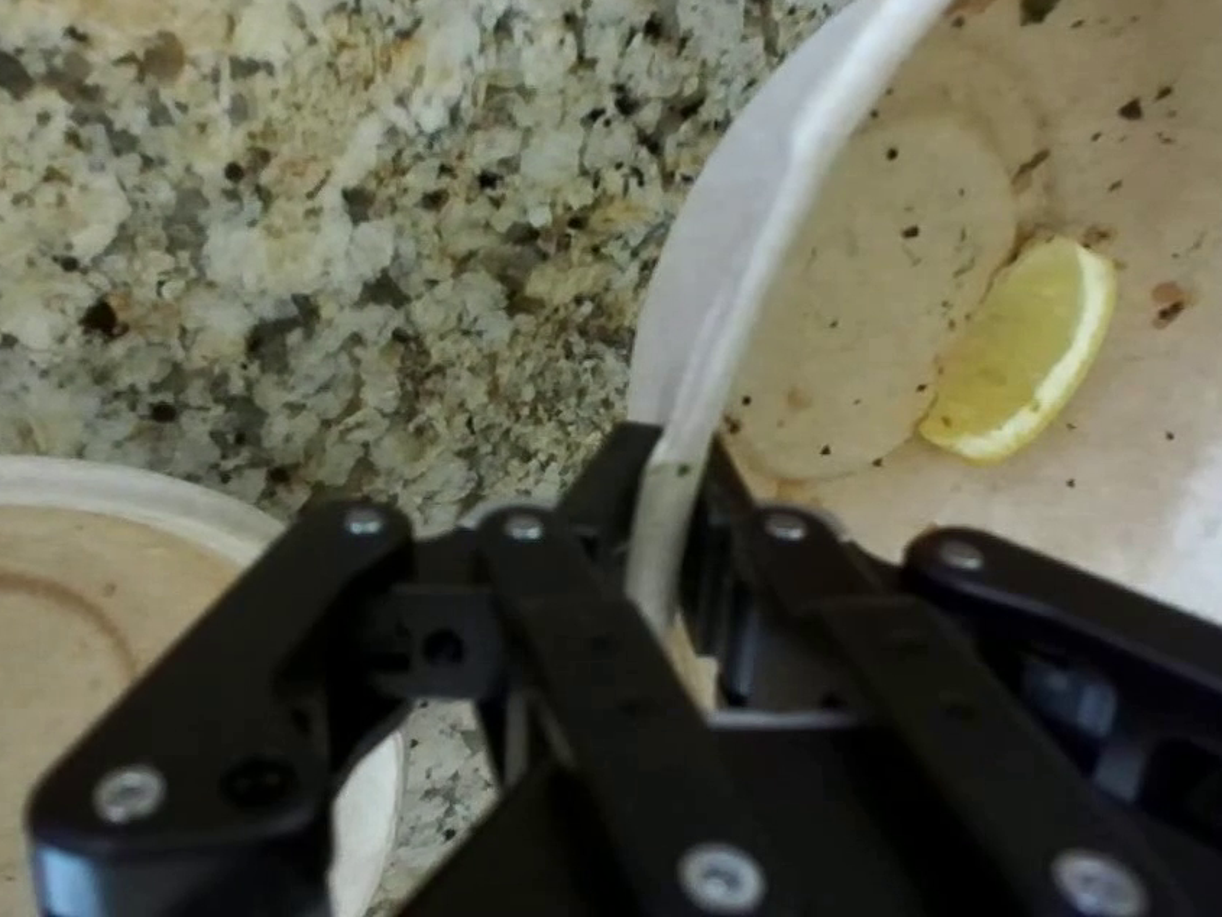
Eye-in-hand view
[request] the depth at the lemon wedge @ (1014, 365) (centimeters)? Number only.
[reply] 24.5
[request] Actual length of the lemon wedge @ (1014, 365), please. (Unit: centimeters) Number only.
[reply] 5.4
